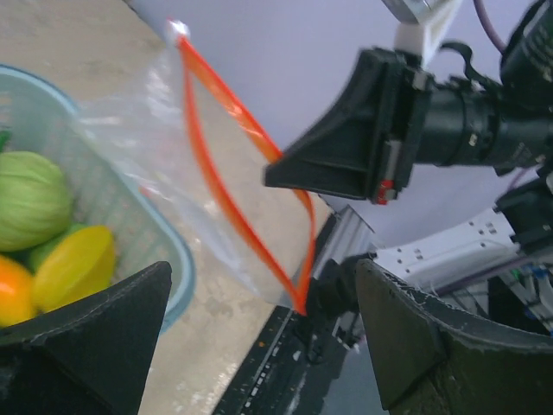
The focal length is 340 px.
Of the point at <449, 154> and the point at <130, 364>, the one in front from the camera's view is the point at <130, 364>.
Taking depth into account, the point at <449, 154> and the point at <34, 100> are 0.386 meters apart.
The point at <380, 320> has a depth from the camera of 0.115 meters.
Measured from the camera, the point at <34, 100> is 0.334 meters away.
